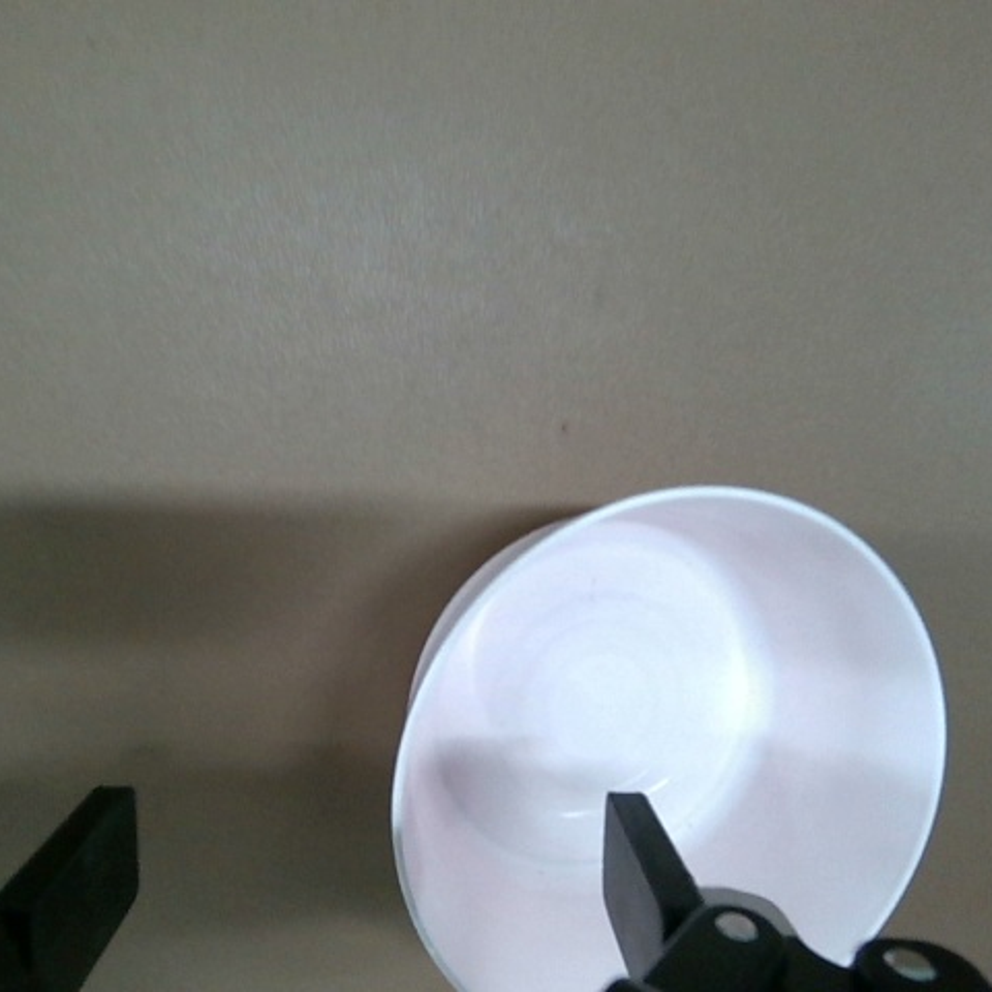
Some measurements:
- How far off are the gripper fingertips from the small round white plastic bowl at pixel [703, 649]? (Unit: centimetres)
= 8.9
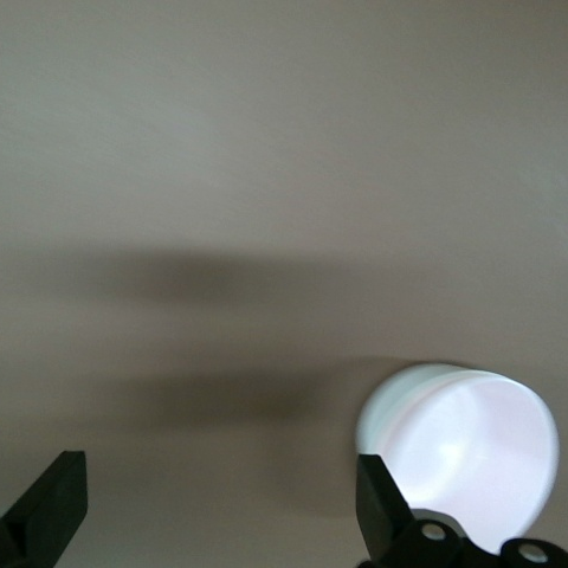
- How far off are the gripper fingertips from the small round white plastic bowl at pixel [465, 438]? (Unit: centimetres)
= 22.5
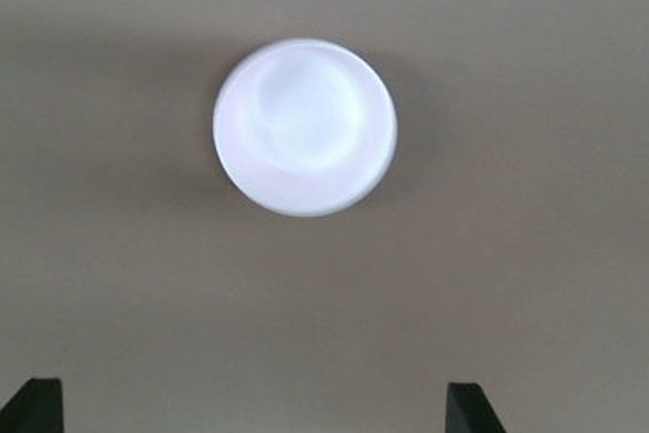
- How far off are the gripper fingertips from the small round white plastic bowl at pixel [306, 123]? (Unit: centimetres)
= 31.6
